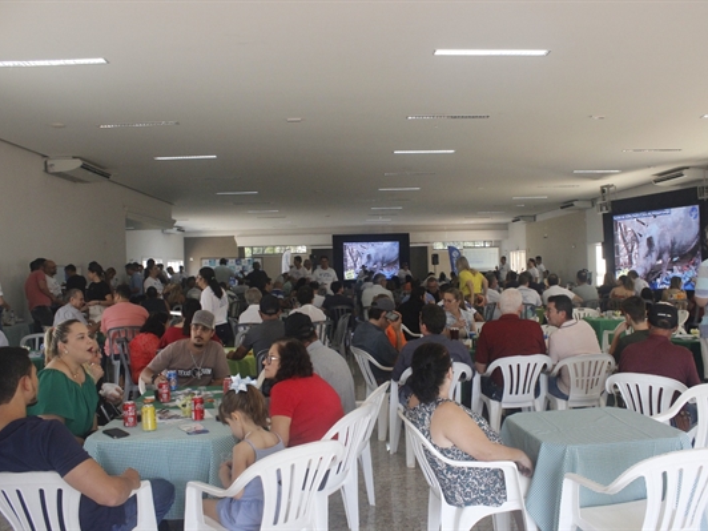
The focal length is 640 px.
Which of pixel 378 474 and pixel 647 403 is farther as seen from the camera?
pixel 378 474

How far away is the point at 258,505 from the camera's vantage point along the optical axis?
231cm

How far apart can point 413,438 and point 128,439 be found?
46.0 inches

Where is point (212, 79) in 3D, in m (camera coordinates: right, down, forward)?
(-1.08, -1.42, 4.92)

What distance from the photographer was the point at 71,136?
6.86 meters

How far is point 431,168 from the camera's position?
9.61 m

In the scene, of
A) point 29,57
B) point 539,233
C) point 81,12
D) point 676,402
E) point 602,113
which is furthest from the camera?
point 539,233

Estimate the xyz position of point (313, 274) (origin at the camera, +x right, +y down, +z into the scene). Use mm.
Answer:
(-820, 188, 13054)

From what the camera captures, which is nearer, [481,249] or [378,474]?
[378,474]

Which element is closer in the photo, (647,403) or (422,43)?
(647,403)

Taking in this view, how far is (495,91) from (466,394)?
2547 mm

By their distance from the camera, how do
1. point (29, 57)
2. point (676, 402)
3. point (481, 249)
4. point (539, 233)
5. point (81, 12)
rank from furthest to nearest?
point (481, 249), point (539, 233), point (29, 57), point (81, 12), point (676, 402)

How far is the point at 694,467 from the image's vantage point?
2035 millimetres

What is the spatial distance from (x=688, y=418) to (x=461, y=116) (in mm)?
3748

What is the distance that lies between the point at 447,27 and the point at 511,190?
9.40m

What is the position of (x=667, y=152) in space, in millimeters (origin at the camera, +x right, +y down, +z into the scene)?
(4392, -1586, 8960)

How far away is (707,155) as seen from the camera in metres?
9.35

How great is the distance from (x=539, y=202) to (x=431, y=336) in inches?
485

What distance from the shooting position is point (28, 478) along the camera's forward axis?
82.0 inches

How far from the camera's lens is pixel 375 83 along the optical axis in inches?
202

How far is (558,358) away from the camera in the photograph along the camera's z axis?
14.8ft

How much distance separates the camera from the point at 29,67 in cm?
455

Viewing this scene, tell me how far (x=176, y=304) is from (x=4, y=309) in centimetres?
171
